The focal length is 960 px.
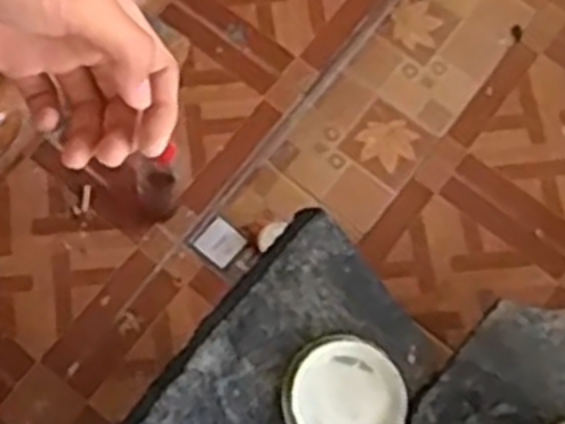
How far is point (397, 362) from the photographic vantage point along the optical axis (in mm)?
854

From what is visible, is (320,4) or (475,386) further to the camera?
(320,4)

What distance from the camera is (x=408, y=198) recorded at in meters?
1.470

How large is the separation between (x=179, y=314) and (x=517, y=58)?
2.184 ft

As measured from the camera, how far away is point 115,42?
1.274ft

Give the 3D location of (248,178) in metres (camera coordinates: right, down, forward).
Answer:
(-0.051, -0.050, 1.423)

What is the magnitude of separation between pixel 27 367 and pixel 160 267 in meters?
0.231

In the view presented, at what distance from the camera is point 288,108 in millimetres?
1444

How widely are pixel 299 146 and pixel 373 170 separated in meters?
0.116

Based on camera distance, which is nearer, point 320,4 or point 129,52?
point 129,52

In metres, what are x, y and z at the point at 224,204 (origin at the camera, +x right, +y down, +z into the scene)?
(-0.085, -0.011, 1.403)

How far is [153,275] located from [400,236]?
1.210 ft

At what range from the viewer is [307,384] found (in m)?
0.832

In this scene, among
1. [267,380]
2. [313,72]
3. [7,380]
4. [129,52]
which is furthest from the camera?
[313,72]

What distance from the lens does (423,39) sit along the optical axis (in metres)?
1.541

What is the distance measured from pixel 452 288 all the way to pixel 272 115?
35.8 cm

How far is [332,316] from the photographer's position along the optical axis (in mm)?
856

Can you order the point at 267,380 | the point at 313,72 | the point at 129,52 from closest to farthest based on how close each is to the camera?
1. the point at 129,52
2. the point at 267,380
3. the point at 313,72

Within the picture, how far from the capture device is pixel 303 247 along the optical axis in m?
0.865

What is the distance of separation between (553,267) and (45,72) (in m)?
1.142

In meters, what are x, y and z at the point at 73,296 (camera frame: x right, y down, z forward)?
(-0.291, 0.120, 1.322)

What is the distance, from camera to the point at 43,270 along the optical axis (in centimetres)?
132.5

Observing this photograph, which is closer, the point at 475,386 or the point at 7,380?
the point at 475,386
